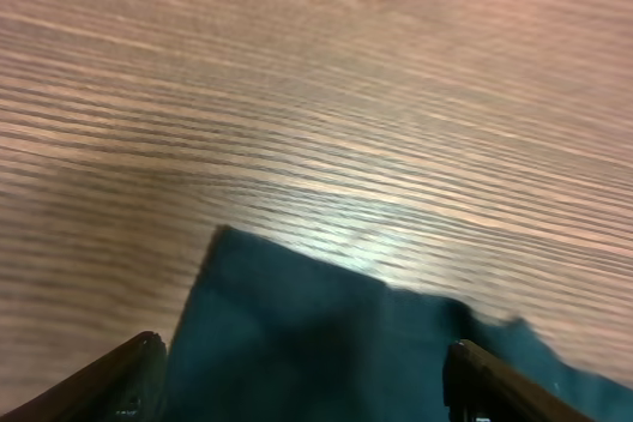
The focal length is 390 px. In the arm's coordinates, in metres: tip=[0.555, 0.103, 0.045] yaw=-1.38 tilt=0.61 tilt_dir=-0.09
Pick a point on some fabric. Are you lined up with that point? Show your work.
Fabric: pixel (308, 351)
Spot straight below the gripper: (279, 324)
Error right in the picture ≈ 0.010 m
Error up in the picture ≈ -0.009 m
Picture right, in the arm's axes = (cos(yaw), sin(yaw)) = (cos(-1.38), sin(-1.38)) = (0.190, -0.982)
Picture up, in the arm's axes = (-sin(yaw), cos(yaw)) = (0.982, 0.190)
Move = error right × picture right + error up × picture up = 0.010 × (0.190, -0.982) + (-0.009) × (0.982, 0.190) = (-0.007, -0.012) m
Goal = tip + move = (0.555, 0.103) + (-0.007, -0.012) = (0.548, 0.091) m
Distance to move = √((-0.007)² + (-0.012)²) = 0.014 m
Lined up (within 0.02 m)? 0.014 < 0.02, so yes
